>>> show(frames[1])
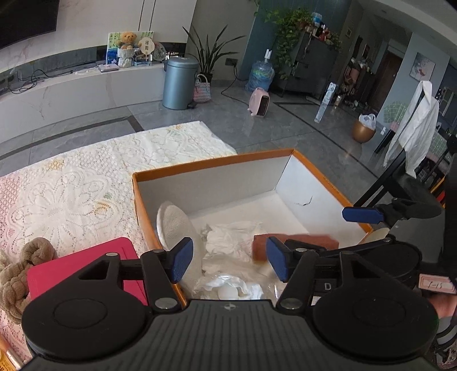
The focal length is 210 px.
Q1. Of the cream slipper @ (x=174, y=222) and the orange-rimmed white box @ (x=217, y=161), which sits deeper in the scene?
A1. The orange-rimmed white box.

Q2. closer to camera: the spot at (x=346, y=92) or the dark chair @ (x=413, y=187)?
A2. The dark chair @ (x=413, y=187).

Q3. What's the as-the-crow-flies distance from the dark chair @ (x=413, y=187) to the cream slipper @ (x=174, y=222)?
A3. 103.4 cm.

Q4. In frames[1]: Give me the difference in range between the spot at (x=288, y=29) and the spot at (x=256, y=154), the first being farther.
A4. 156.8 cm.

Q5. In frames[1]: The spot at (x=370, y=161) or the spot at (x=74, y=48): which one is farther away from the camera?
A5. The spot at (x=370, y=161).

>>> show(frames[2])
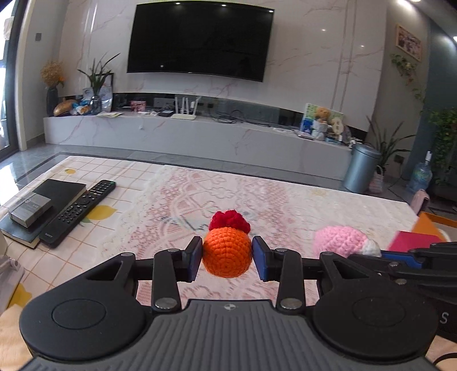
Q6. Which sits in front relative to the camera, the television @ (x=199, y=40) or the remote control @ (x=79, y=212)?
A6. The remote control.

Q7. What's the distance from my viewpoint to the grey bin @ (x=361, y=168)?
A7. 151.4 cm.

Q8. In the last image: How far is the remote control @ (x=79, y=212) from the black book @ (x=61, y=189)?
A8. 12.4 cm.

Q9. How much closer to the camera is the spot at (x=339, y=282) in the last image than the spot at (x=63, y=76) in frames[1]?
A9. 96.4 cm.

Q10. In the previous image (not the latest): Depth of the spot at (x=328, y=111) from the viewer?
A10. 273.5 cm.

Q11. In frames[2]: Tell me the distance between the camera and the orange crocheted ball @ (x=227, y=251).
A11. 13.6 cm.

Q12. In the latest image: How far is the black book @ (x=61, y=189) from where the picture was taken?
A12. 37.3 cm.

